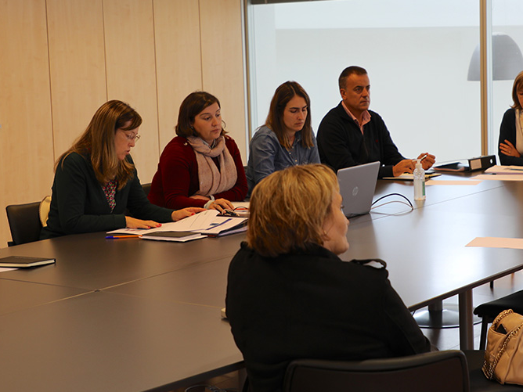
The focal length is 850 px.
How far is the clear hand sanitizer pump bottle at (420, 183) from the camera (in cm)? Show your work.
Opposite edges: (419, 159), (419, 203)
Real span ~ 23.8 cm
Apparent span = 203 - 159 = 44 px
Distance from the camera = focal length * real span / apparent span = 850 * 23.8 / 44 = 459.8 cm
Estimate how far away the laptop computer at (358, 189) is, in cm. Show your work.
Opposite edges: (358, 165), (358, 215)
Real span ~ 24.2 cm
Apparent span = 215 - 165 = 50 px
Distance from the camera = focal length * real span / apparent span = 850 * 24.2 / 50 = 411.4 cm
